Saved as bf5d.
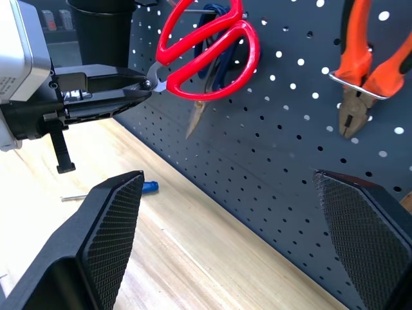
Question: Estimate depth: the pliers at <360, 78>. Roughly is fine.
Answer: 18 cm

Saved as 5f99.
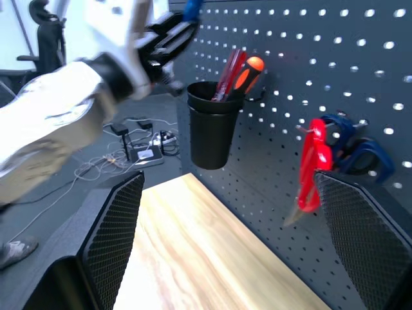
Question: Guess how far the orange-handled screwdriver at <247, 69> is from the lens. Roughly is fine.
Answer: 32 cm

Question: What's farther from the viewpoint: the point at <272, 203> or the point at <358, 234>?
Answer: The point at <272, 203>

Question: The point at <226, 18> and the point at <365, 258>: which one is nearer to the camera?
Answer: The point at <365, 258>

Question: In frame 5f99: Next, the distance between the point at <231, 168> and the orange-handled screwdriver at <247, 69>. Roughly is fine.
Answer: 23 cm

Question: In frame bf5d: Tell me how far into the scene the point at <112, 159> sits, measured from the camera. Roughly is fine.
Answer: 49 cm

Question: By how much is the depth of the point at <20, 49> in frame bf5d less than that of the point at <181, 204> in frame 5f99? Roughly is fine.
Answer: 45 cm

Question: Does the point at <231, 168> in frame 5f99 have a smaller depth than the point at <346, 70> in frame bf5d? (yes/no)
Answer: No

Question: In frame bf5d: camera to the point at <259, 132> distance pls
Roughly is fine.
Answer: 30 cm

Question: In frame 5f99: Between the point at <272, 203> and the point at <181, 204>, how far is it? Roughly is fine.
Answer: 23 cm

